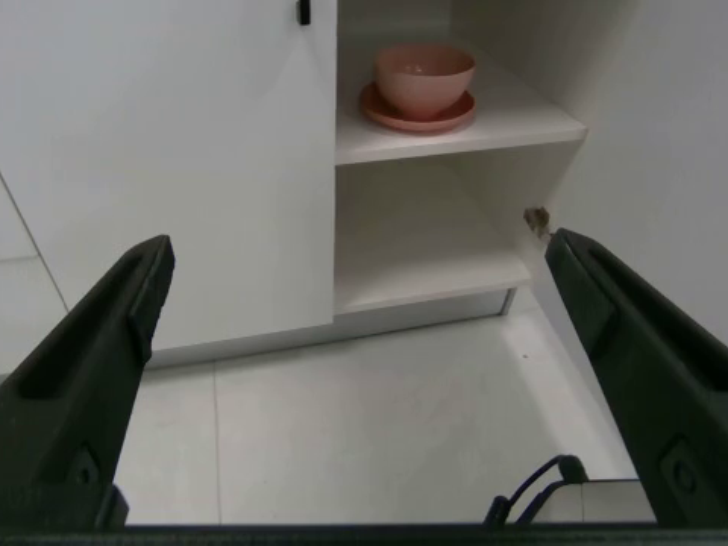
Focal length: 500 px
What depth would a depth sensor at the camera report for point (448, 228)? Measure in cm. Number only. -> 96.8
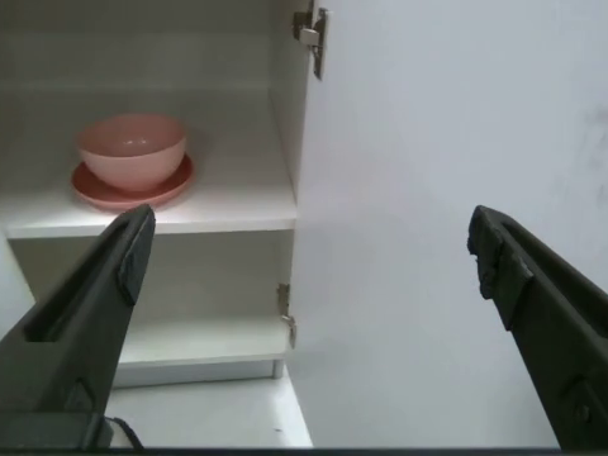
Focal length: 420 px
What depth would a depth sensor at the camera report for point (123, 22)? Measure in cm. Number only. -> 74.6
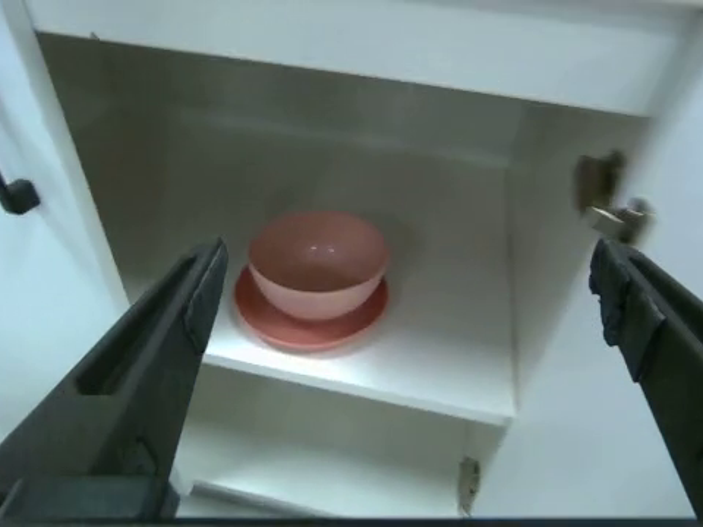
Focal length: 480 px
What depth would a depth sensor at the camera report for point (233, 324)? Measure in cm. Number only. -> 49.2
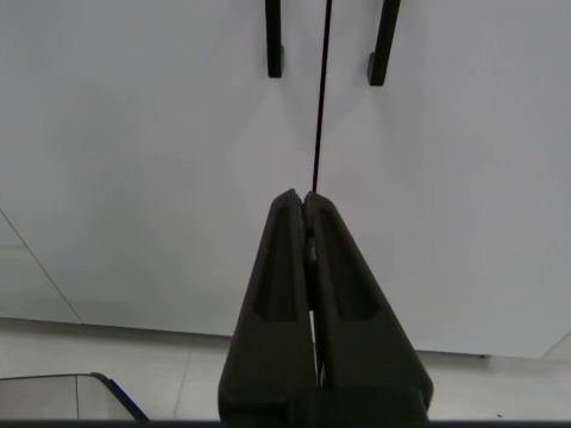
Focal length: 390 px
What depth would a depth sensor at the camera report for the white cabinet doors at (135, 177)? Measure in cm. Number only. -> 39.8
